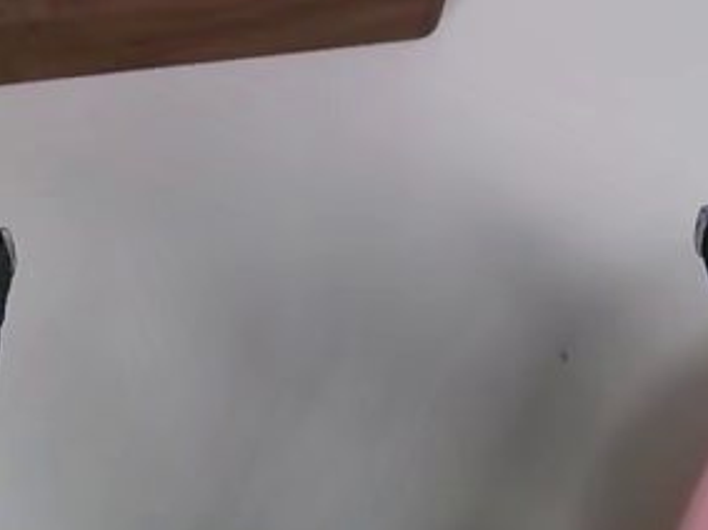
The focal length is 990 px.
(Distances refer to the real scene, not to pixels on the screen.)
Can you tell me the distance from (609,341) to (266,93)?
85mm

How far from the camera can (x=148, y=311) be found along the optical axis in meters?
0.177

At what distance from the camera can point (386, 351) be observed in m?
0.179

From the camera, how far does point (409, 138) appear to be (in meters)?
0.206

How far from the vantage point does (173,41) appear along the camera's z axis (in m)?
0.206

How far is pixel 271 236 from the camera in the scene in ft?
0.620

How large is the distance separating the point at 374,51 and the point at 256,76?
27mm

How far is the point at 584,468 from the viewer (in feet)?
0.562

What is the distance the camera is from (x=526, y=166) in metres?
0.206

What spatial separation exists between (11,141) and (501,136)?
0.332 ft

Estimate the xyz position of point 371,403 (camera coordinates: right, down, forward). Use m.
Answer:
(0.003, 0.024, 0.173)

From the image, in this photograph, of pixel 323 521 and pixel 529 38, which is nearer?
pixel 323 521

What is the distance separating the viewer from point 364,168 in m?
0.200

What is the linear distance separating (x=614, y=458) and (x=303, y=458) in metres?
0.052

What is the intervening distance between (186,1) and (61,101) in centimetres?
3.4

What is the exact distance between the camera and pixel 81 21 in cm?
19.6

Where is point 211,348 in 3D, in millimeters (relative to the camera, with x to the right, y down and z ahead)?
(-25, 15, 174)

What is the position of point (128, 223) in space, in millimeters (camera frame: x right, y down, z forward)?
(-43, -8, 187)

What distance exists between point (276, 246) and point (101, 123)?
1.84 inches
